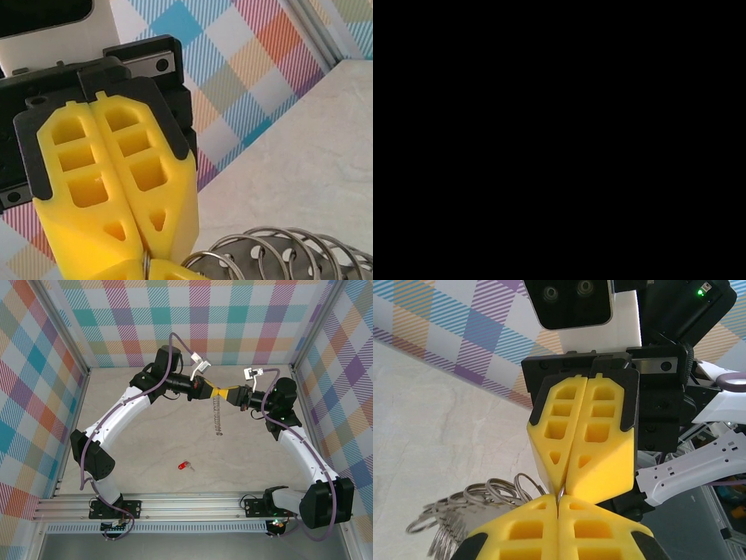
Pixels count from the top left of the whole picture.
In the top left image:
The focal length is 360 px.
### Has the surface at [372, 39] got more than 40 cm of space between it and the camera?
yes

### From where the camera stands, is the surface at [332, 105] or the surface at [271, 119] closer?
the surface at [332, 105]

### What's the camera depth reading for the surface at [218, 94]?
85.3 cm

### distance from camera to the surface at [212, 200]?
76.5 cm

### How far into the scene is the surface at [287, 10], counting from the camera?
85.8 cm

### Distance between the surface at [287, 10] and the surface at [332, 105] please
25.4 cm

